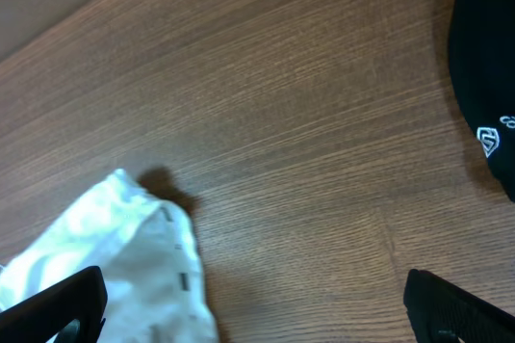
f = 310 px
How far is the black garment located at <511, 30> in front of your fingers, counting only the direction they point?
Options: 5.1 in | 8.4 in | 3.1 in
5.1 in

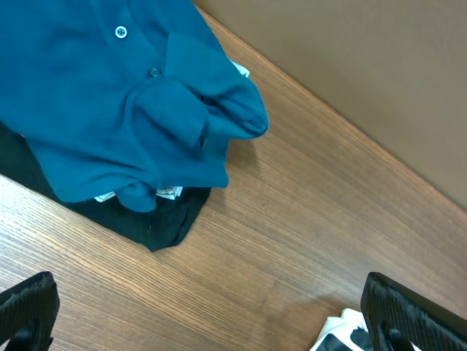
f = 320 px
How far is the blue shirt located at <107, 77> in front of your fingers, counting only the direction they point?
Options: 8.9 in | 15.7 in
8.9 in

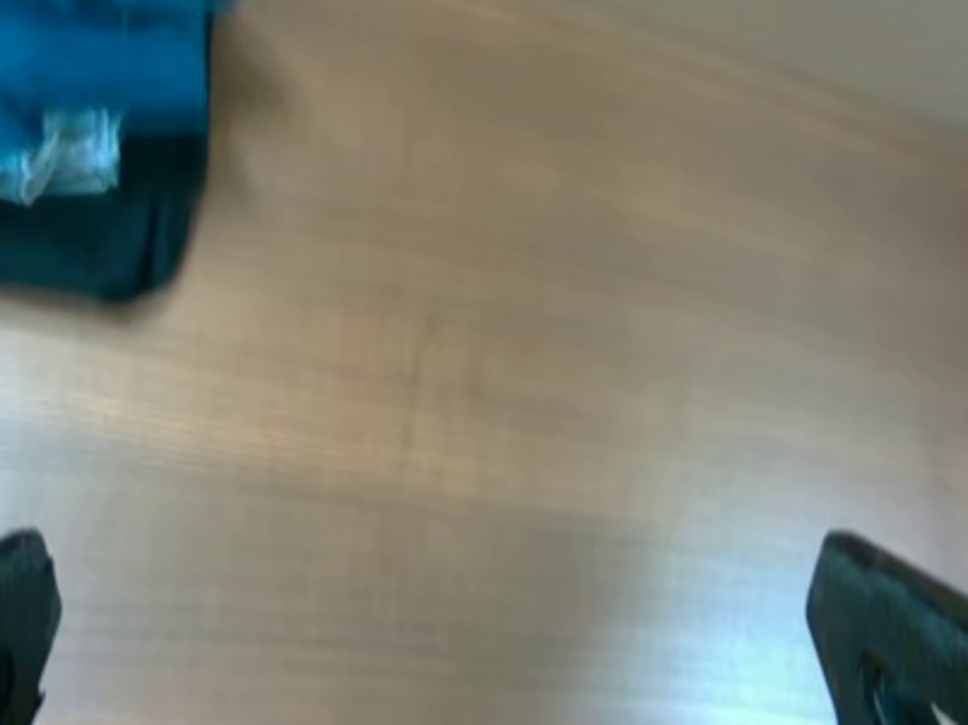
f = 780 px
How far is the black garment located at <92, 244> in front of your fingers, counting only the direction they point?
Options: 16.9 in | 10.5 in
10.5 in

